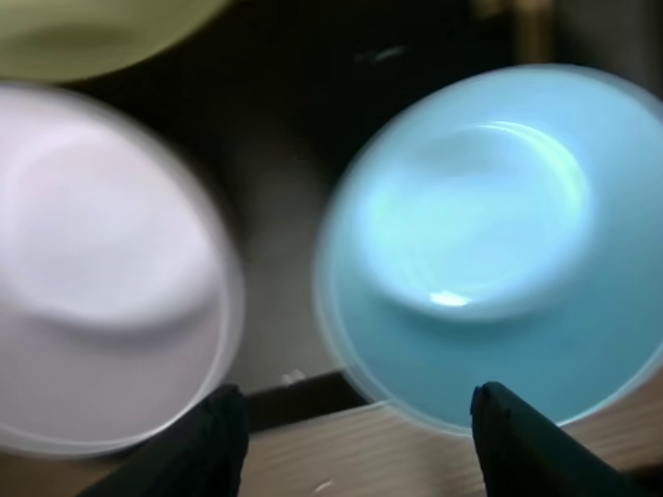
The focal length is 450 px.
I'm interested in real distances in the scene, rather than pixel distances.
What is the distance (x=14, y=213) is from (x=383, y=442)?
17.8 centimetres

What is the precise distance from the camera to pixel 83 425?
16.3 centimetres

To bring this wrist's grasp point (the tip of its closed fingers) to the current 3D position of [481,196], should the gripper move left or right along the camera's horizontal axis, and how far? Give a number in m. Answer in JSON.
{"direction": "right", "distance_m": 0.053}

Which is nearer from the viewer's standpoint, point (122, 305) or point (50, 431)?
point (50, 431)

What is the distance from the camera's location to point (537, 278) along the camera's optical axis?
0.18m

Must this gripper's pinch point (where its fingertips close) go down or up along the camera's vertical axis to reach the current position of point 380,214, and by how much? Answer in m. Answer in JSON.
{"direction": "up", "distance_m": 0.046}

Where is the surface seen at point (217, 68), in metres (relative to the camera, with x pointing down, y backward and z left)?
(-0.064, -0.161, 0.040)

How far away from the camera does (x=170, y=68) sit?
161 mm

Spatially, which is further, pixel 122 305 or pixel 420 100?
pixel 122 305

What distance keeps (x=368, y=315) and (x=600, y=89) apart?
0.10 metres

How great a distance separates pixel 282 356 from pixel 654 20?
0.19 meters

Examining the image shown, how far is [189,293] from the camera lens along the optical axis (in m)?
0.18

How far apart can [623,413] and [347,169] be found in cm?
17.2

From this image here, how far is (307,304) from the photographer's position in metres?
0.19

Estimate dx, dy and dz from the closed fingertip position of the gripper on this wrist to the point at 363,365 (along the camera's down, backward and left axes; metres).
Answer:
(0.005, -0.052, -0.007)

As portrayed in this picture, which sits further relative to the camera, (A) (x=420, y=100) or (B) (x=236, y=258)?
(B) (x=236, y=258)

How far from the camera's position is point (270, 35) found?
157mm

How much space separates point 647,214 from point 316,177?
11.5 centimetres

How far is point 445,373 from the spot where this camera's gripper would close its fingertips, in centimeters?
8.5

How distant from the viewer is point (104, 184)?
167 millimetres

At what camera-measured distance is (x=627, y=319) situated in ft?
0.50

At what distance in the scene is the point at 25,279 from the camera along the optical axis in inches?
7.05

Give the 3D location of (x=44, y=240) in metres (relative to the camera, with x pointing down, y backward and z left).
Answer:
(-0.003, -0.175, 0.109)

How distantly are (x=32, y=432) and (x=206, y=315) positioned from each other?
0.225ft

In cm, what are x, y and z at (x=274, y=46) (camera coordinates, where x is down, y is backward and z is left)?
(-7.1, -15.8, 2.0)
